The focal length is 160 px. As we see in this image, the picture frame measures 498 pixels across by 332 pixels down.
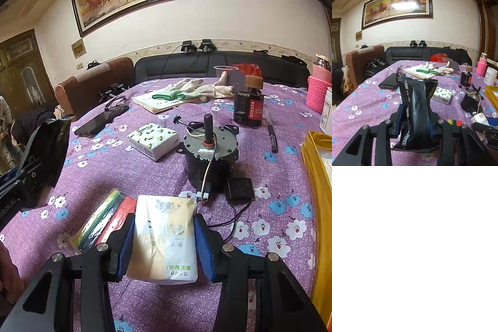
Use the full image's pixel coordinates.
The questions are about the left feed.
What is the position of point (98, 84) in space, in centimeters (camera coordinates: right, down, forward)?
(-64.8, -80.7, 128.6)

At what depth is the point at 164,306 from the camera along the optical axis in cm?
9.0

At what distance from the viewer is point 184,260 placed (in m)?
0.089

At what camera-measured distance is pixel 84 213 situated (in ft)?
0.584

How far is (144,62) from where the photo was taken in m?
1.416

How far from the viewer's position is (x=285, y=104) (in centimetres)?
32.0

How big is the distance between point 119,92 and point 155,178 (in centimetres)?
149.6

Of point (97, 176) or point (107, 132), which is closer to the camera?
point (97, 176)

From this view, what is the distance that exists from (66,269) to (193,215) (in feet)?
0.306

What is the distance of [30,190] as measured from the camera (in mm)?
111

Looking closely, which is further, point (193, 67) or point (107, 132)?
point (193, 67)

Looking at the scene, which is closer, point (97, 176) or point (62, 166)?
point (62, 166)

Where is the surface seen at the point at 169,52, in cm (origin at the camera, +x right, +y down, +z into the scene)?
(5.0, -126.0, 140.3)

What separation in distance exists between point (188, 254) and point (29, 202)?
6.19 inches

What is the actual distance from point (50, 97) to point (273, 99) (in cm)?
339.3

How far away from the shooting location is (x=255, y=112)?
22.9cm

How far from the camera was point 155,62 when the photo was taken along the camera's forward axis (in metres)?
1.355
